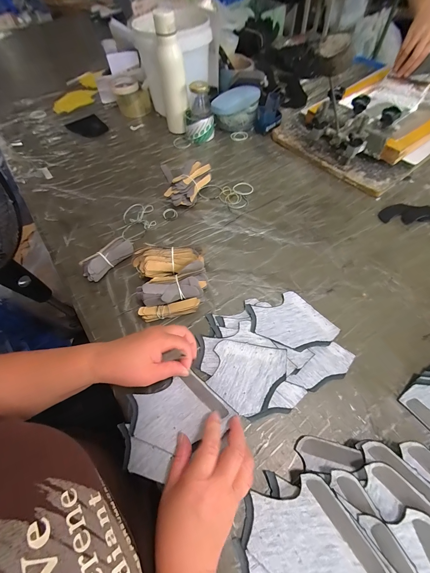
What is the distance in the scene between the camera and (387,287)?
1.405 feet

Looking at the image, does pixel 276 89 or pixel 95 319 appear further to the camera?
pixel 276 89

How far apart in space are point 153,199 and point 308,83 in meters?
0.76

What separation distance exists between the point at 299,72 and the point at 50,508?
49.19 inches

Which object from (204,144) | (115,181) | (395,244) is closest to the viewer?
(395,244)

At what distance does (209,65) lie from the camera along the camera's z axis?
730 mm

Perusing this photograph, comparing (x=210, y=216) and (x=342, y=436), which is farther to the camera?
(x=210, y=216)

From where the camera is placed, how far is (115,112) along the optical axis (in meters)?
0.83

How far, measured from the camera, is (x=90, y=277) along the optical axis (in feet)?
1.45

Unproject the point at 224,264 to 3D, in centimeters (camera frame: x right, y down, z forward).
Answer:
(1.8, -4.2, 47.3)

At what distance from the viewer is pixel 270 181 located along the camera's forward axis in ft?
1.96

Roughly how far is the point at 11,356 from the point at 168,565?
0.28 meters

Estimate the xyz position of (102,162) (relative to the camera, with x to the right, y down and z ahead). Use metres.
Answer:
(-0.303, -0.333, 0.655)

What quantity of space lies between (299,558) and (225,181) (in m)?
0.65

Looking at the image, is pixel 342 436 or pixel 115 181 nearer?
pixel 342 436

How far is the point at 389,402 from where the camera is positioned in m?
0.33

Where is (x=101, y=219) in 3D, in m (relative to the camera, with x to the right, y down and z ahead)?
(-0.252, -0.150, 0.542)

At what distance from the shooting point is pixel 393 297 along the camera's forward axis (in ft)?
1.37

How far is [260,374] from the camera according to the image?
13.69 inches

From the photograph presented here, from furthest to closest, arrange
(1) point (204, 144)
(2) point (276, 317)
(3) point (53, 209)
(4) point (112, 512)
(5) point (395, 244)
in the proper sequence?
(1) point (204, 144), (3) point (53, 209), (5) point (395, 244), (2) point (276, 317), (4) point (112, 512)

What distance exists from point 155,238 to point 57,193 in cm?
29.6

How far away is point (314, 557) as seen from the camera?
24.6cm

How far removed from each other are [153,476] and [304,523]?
175 mm
